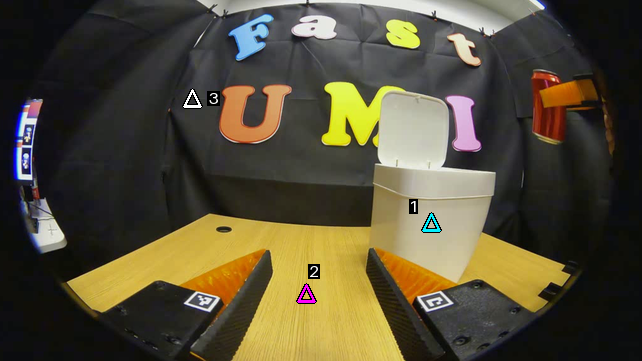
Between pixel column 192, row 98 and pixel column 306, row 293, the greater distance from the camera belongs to pixel column 192, row 98.
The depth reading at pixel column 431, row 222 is 9.4 in.
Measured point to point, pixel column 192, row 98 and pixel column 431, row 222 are 36.6 in apart.
